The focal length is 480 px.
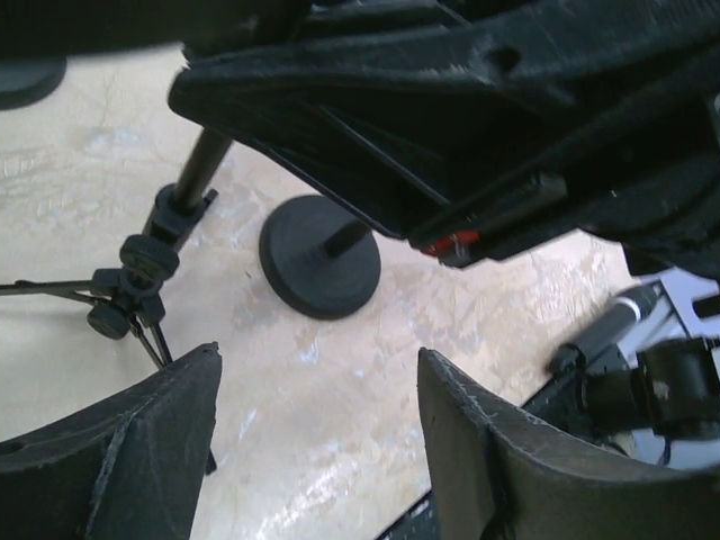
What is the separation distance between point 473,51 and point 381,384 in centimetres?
32.8

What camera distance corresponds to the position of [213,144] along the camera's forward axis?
148 mm

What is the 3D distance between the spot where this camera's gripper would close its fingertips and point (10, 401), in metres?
0.22

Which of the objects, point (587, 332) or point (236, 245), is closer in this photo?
point (236, 245)

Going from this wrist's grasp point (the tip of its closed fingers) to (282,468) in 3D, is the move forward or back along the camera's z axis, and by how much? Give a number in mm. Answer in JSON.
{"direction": "forward", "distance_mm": 183}

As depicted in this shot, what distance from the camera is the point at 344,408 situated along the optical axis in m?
0.37

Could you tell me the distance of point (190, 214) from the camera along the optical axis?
18.3 cm

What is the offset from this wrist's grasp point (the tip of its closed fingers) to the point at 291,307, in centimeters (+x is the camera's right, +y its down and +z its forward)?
(-4.1, 0.4, 23.0)

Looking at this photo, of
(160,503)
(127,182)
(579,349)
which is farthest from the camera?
(579,349)

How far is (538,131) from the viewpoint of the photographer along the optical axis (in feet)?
0.38

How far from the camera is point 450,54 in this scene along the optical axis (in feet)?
0.35

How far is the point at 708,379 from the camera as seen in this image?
1.335 feet

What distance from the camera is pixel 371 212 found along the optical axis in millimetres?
147

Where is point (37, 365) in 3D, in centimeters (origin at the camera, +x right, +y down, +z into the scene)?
(-18.7, 5.5, 27.2)

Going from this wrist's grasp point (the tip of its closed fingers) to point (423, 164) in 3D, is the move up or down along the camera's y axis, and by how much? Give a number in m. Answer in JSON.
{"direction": "up", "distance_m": 0.054}

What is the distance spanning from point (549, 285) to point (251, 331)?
0.38m

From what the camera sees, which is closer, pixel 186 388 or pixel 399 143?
pixel 186 388

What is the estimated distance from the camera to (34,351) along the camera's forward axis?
0.27 metres

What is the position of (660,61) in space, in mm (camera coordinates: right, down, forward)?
(58, -40, 94)

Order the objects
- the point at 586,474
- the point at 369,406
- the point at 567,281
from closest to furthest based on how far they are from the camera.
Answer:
1. the point at 586,474
2. the point at 369,406
3. the point at 567,281

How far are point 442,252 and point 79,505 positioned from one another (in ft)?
0.38

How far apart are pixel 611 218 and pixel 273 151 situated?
0.10m

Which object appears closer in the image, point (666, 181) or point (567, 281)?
point (666, 181)

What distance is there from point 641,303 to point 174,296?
0.56 metres

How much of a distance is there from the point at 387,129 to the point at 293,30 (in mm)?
33

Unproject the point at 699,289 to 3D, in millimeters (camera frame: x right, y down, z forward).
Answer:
(479, 28, 691)

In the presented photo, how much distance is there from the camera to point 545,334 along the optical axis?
544 millimetres
